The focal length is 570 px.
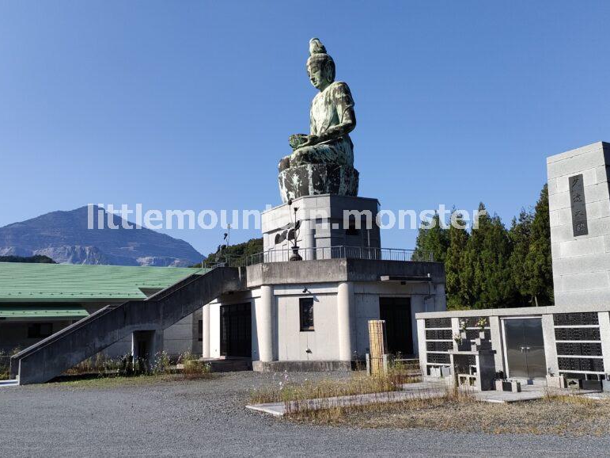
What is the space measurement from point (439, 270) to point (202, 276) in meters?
11.4

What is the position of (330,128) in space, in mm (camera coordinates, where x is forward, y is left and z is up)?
(29491, -1312, 5212)

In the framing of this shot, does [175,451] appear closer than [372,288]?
Yes

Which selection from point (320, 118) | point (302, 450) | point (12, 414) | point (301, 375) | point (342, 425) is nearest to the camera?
point (302, 450)

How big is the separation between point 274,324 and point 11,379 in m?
10.7

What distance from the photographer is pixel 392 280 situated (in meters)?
25.5

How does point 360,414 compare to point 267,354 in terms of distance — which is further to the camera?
point 267,354

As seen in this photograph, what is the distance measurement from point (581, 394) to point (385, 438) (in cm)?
705

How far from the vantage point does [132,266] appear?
118 feet

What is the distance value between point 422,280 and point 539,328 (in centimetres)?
1042

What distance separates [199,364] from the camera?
24.2 m

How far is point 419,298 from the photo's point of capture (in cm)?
2702

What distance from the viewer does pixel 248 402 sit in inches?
568

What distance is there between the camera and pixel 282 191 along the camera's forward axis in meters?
30.3

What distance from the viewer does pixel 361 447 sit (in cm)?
895

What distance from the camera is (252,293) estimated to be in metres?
26.8

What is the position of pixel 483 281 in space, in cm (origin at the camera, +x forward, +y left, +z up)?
(4520, -1414, -417)

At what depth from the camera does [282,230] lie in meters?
29.2

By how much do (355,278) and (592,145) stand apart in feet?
36.9

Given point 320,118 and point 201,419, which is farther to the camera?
point 320,118

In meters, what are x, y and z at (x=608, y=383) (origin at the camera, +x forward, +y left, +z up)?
(14.31, -7.54, -3.85)

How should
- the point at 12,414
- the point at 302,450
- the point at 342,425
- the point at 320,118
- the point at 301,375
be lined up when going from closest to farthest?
1. the point at 302,450
2. the point at 342,425
3. the point at 12,414
4. the point at 301,375
5. the point at 320,118

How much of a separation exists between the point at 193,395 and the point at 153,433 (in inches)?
253
